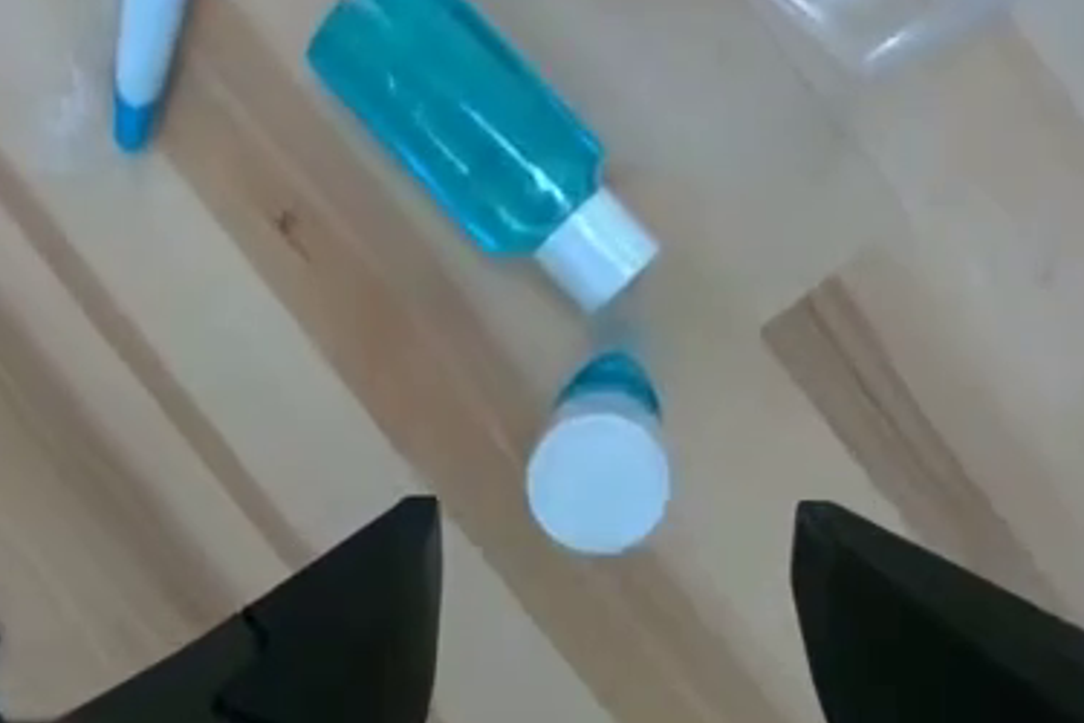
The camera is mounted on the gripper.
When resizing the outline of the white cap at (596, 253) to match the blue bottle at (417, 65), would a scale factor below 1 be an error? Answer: yes
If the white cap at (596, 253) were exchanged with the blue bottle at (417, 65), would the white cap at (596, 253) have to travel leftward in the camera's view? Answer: yes
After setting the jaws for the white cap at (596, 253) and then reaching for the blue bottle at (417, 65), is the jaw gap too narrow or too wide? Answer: too narrow
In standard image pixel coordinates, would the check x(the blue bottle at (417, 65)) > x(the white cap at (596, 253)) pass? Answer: no
